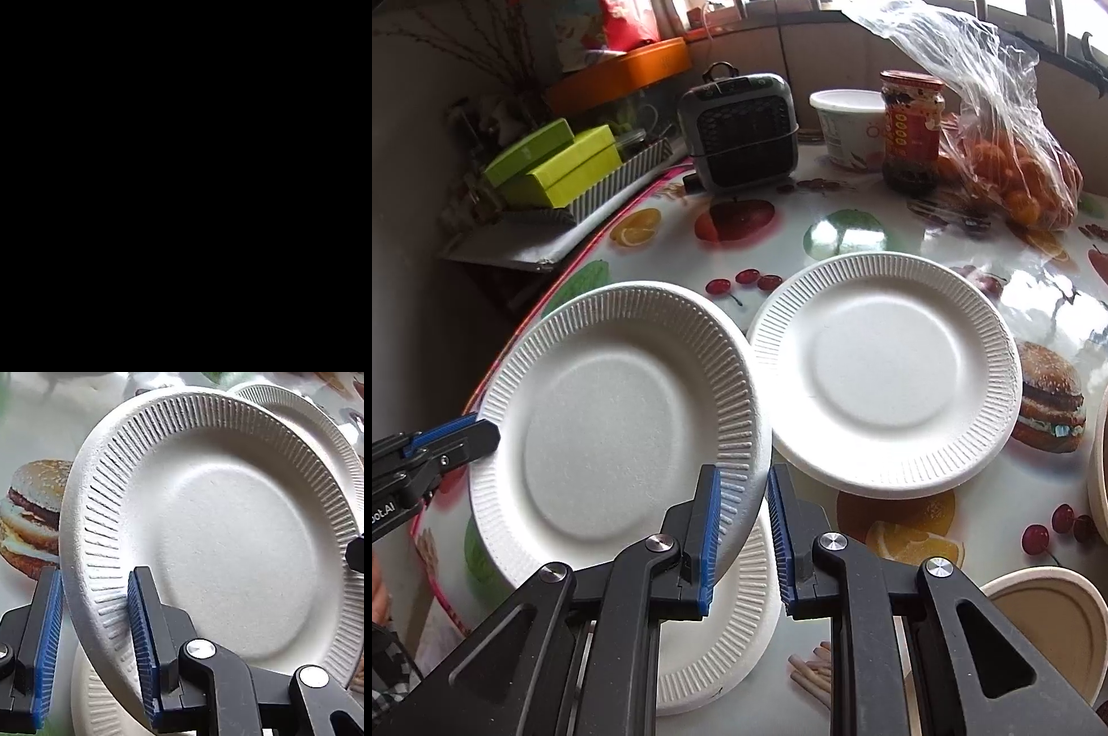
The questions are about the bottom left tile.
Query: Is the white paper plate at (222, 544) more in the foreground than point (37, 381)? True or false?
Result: True
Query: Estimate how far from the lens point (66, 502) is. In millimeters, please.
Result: About 125 millimeters from the camera.
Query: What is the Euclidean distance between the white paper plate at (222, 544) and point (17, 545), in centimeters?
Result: Just about 10.4 centimeters.
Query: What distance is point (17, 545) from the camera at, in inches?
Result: Around 7.2 inches.
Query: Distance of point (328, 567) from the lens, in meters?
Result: It's about 0.197 meters away.
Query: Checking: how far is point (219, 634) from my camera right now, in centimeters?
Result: Estimated at 15.4 centimeters.
